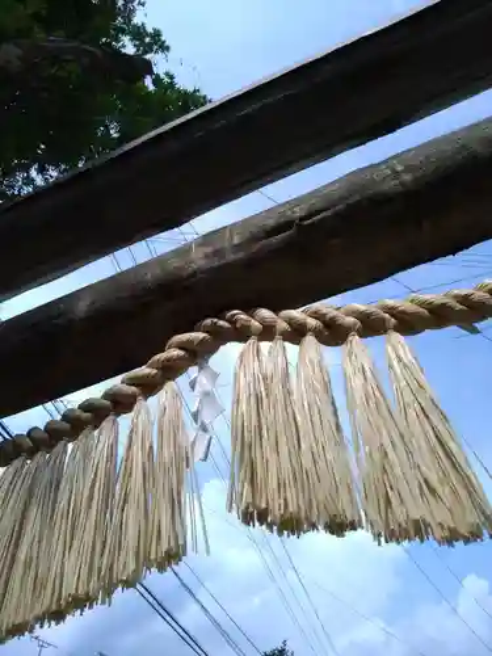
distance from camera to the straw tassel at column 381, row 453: 7 ft.
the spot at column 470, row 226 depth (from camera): 8 ft.
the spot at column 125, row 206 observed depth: 9 ft.
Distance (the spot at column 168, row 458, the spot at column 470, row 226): 3 ft.
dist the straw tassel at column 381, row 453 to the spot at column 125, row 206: 3 ft.
